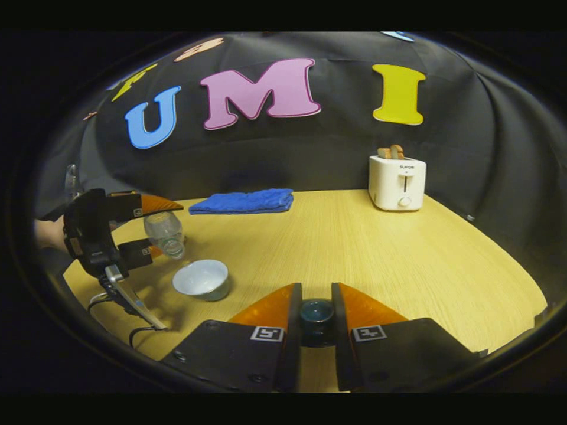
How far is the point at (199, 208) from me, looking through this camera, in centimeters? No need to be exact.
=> The depth is 64 centimeters.
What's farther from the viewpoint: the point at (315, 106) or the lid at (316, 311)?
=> I think the point at (315, 106).
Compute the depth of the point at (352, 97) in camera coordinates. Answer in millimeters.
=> Its depth is about 457 millimeters.
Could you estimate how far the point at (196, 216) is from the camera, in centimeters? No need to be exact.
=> Approximately 62 centimeters.
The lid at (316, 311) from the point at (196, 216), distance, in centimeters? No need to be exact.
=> 62 centimeters or so.
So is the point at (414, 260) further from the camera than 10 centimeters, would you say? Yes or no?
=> Yes
